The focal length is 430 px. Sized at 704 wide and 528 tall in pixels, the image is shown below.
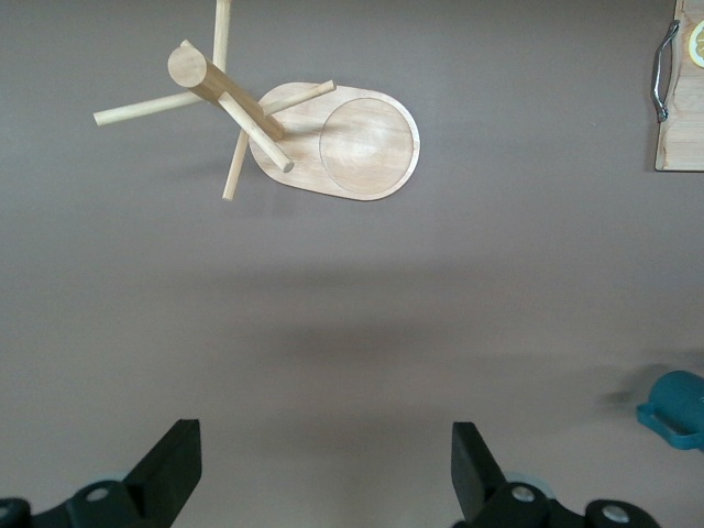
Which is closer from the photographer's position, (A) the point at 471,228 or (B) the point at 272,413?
(A) the point at 471,228

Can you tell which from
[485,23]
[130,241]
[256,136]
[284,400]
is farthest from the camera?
[284,400]

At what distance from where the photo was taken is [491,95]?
538 mm

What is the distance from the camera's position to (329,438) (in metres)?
0.620

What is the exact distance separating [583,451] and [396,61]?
61.0cm

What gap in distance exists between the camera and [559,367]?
60.2 cm

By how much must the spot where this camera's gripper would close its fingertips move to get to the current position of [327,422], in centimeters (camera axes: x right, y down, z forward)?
(-3.0, 16.1, 45.2)

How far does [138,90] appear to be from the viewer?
537 mm

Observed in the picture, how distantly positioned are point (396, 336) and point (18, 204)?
536 mm

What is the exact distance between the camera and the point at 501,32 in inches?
20.68

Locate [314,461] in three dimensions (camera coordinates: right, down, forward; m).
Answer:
(-0.061, 0.285, 0.627)

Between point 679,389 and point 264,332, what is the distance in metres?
0.533

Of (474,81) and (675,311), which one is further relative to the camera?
(675,311)

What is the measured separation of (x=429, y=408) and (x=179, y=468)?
1.723ft

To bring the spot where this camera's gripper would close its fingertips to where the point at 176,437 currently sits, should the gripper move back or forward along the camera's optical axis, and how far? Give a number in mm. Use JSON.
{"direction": "back", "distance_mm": 30}

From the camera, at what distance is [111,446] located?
62.2 centimetres

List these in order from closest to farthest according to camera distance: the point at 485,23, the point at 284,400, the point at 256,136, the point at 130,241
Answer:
the point at 256,136
the point at 485,23
the point at 130,241
the point at 284,400

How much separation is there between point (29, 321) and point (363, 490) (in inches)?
21.06

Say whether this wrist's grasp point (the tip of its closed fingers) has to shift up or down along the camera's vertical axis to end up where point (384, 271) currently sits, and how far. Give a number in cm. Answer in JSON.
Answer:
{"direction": "up", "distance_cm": 5.9}

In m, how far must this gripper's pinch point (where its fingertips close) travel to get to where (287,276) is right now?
0.425

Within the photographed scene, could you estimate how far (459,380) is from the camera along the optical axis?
605mm

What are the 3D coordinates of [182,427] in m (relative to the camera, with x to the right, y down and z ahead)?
(-0.058, 0.053, 0.143)

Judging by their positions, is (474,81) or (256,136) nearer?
(256,136)

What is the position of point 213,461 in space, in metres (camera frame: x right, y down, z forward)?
(-0.209, 0.285, 0.627)

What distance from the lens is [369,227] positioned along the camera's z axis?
0.567 meters

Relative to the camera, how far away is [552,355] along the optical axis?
1.965 feet

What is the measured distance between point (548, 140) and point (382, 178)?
220 millimetres
